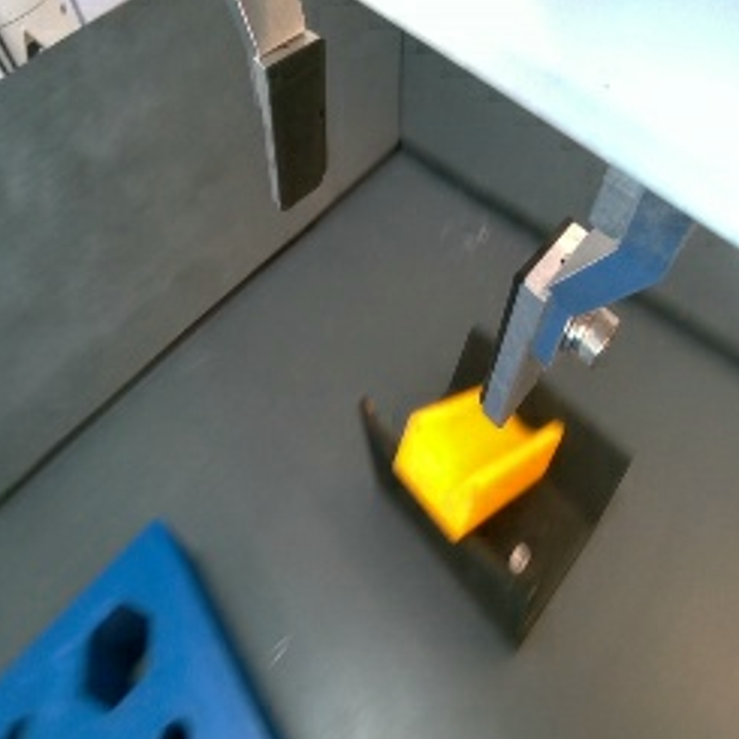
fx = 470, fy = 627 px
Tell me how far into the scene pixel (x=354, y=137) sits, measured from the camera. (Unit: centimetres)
It's about 48.6 cm away.

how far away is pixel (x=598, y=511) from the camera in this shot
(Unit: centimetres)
Somewhere near 28.9 cm.

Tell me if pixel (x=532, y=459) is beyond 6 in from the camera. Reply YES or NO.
YES

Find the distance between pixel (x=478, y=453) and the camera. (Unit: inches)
Estimated at 10.5 in.

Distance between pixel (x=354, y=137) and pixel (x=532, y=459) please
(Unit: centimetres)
Around 32.5 cm.

